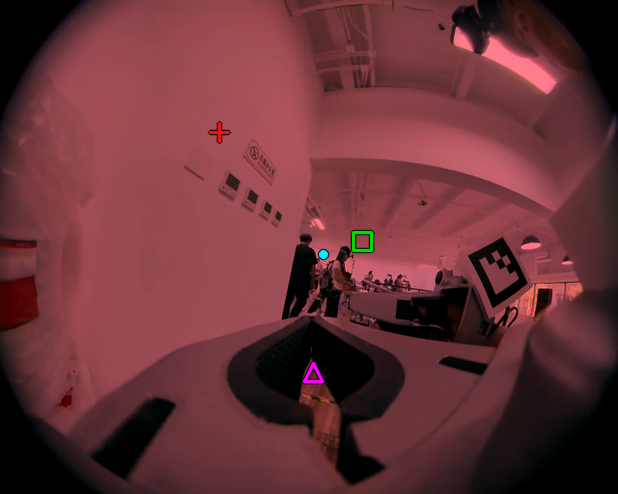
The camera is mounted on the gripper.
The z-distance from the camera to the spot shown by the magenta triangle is 141.5 centimetres.
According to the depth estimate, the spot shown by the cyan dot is 560.9 centimetres from the camera.
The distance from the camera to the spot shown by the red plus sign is 41.8 centimetres.
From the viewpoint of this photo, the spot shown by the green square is 512.2 centimetres away.
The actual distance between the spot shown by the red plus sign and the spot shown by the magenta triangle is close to 221.9 centimetres.
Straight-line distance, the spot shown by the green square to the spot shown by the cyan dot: 152.9 centimetres.
